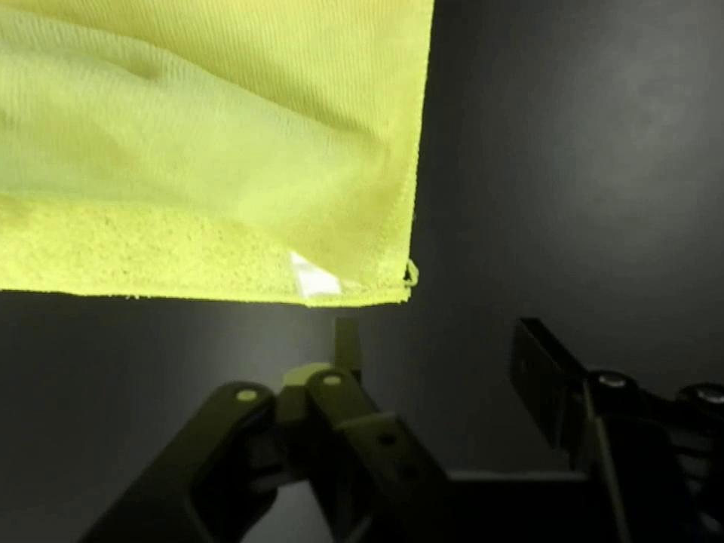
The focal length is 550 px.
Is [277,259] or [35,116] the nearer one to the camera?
[35,116]

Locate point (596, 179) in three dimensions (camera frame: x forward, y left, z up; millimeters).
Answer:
(233, -96, 38)

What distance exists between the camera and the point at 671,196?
0.776 feet

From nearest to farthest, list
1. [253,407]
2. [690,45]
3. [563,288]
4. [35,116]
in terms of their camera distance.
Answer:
[253,407]
[35,116]
[690,45]
[563,288]

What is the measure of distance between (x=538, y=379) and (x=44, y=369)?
0.212m

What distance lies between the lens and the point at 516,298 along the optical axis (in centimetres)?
25.2

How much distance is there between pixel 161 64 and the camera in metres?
0.186

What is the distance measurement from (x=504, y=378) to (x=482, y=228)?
76 millimetres

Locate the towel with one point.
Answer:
[154,151]

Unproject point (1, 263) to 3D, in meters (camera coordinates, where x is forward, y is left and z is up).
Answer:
(0.218, 0.146, 0.003)

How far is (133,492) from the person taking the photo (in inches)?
3.46

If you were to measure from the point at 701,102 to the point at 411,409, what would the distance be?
0.178 m

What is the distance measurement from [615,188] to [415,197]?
82 mm

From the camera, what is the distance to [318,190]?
212mm

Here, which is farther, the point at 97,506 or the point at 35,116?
the point at 97,506

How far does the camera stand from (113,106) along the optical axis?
0.180 metres

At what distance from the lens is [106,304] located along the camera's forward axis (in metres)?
0.230

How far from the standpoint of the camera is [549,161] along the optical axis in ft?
0.751
